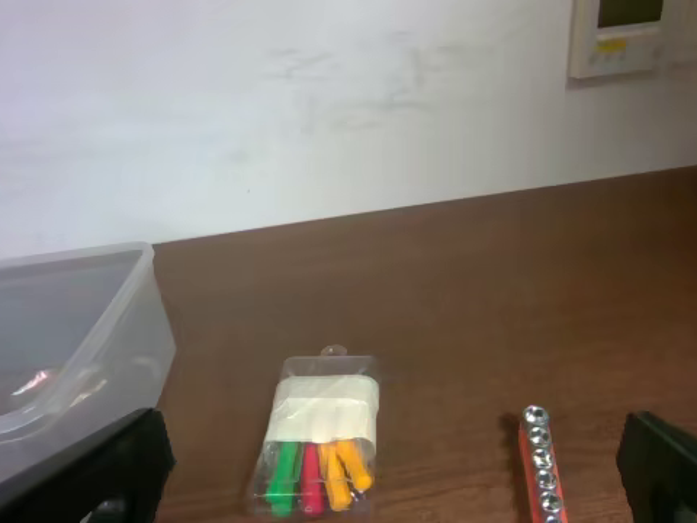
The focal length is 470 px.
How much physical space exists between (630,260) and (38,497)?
1.661ft

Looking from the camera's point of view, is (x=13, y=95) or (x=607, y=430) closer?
(x=607, y=430)

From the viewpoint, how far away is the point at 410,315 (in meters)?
0.422

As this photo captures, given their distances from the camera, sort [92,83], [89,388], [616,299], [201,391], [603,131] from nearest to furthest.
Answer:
[89,388] < [201,391] < [616,299] < [92,83] < [603,131]

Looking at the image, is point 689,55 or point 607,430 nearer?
point 607,430

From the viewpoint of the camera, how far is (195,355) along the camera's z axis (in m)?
0.418

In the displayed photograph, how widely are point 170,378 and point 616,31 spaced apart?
0.619 metres

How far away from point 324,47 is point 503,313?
0.355 m

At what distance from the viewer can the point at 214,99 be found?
1.817ft

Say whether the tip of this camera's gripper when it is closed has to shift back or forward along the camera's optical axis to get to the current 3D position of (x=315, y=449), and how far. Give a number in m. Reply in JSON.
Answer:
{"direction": "forward", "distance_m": 0.179}

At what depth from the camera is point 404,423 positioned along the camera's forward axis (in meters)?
0.318

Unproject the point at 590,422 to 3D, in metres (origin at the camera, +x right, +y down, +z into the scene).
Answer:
(0.159, 0.105, 0.295)

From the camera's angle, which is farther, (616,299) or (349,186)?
(349,186)

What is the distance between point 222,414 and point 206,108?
0.362 m

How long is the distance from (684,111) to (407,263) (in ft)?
1.491

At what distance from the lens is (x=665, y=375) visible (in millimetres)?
317

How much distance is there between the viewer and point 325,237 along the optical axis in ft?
1.927

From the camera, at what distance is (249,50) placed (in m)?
0.532

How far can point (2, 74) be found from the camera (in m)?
0.530

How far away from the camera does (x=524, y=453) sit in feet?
0.883

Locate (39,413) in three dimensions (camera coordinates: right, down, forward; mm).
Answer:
(-142, 70, 230)

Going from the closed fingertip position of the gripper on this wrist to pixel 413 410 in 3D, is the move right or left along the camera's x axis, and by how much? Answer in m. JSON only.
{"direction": "right", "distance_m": 0.038}

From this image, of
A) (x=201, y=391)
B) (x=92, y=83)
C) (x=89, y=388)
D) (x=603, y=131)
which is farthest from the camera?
(x=603, y=131)

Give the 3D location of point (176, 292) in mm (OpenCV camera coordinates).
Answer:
(-180, 33, 516)

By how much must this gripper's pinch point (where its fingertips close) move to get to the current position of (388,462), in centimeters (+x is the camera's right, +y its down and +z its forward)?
(1.7, 9.1, 19.9)

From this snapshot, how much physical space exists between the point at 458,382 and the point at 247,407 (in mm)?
156

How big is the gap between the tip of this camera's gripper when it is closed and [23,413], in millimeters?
211
